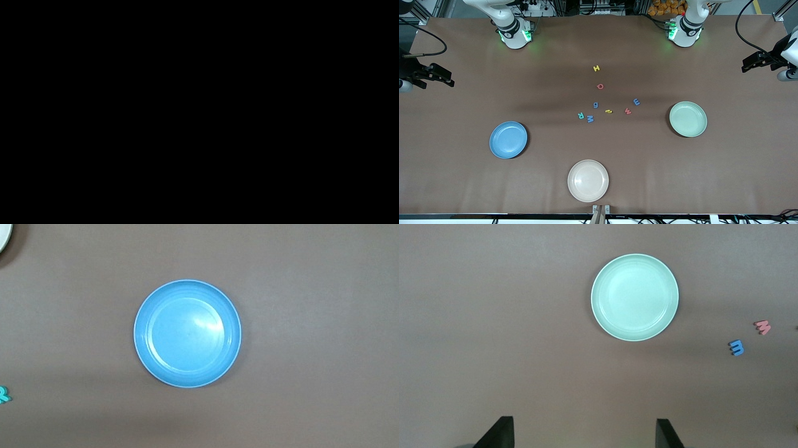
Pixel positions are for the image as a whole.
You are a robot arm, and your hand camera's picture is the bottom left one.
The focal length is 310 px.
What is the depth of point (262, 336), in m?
0.588
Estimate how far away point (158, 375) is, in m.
0.581
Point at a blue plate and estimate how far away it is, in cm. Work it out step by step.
Pixel: (187, 332)
Edge pixels: (133, 333), (241, 333)
Apparent span = 241 - 133 = 108 px
True span ≈ 19.8 cm
Depth = focal length · true span / apparent span = 310 · 19.8 / 108 = 56.8 cm
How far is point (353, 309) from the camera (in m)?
0.577
